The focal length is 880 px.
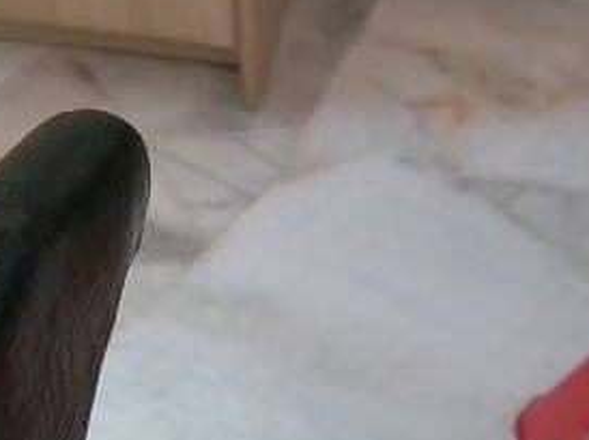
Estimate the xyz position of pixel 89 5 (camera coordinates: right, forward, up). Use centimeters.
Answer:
(-20.0, 84.4, 21.0)

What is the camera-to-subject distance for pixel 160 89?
94.9 centimetres

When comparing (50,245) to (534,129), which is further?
(534,129)

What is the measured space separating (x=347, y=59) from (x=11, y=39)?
0.38 m

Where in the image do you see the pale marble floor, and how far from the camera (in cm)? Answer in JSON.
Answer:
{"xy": [370, 277], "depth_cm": 82.9}

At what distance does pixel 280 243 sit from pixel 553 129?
1.071 ft

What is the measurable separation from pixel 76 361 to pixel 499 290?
0.77m

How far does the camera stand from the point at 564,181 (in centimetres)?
88.5

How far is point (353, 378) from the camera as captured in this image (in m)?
0.78

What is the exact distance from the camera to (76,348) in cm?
8.3

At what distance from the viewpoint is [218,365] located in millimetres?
784

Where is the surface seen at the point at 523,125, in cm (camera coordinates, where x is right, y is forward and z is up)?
(25.0, 92.5, 10.3)

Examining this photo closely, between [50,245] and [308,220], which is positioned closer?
[50,245]

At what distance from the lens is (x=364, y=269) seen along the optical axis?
2.740ft

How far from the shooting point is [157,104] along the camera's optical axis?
93.8 centimetres

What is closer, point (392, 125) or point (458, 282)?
point (458, 282)

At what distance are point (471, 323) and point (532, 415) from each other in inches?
4.48

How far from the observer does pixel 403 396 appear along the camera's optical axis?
768mm
